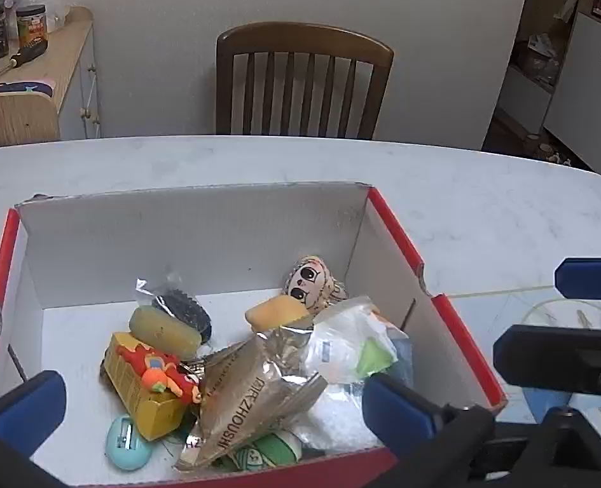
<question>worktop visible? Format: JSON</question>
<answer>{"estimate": true}</answer>
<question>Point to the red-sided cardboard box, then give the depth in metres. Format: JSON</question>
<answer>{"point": [399, 239], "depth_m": 0.340}</answer>
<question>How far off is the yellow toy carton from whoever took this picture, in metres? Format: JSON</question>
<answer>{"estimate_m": 0.267}</answer>
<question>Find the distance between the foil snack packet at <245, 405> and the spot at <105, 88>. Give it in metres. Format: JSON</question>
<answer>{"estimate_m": 1.142}</answer>
